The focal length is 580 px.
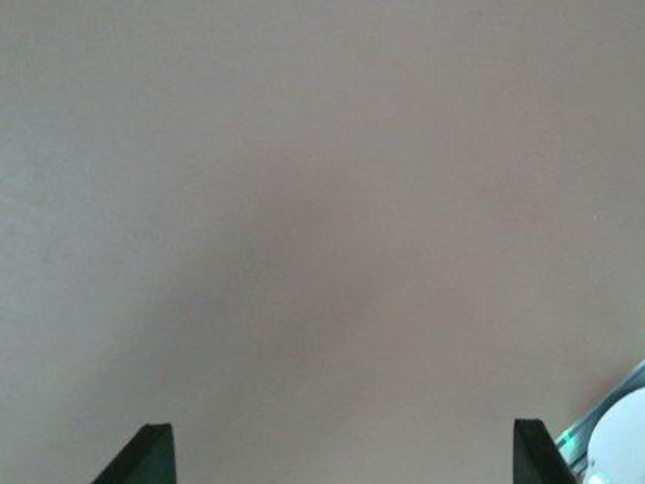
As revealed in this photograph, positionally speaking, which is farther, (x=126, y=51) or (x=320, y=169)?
(x=320, y=169)

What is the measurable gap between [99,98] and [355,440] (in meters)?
0.392

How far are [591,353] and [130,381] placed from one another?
1.473 feet

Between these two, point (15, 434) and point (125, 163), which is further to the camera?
point (15, 434)

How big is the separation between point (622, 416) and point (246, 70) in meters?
0.529

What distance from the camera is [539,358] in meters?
0.569

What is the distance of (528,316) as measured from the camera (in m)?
0.549

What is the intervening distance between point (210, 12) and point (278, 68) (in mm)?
63

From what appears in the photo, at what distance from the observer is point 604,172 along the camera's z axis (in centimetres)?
49.8

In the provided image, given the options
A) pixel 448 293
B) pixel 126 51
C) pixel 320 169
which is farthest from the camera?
pixel 448 293

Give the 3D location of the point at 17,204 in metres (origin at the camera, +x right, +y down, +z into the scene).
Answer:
(-0.237, -0.030, 0.471)

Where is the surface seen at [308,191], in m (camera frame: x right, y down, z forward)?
(-0.011, -0.043, 0.488)

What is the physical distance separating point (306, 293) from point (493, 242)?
17.6 centimetres

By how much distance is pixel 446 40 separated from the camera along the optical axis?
17.60 inches

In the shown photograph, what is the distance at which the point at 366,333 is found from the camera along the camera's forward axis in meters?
0.540

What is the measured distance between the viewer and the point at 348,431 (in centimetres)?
57.9

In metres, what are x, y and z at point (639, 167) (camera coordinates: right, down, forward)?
(0.293, -0.068, 0.499)

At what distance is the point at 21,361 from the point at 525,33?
1.665ft

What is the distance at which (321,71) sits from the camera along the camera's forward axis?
451mm

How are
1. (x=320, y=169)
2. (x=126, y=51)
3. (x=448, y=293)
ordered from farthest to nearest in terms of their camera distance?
(x=448, y=293) > (x=320, y=169) > (x=126, y=51)

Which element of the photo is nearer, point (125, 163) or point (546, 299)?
point (125, 163)

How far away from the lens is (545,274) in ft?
1.750

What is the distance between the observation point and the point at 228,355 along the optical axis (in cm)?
53.5
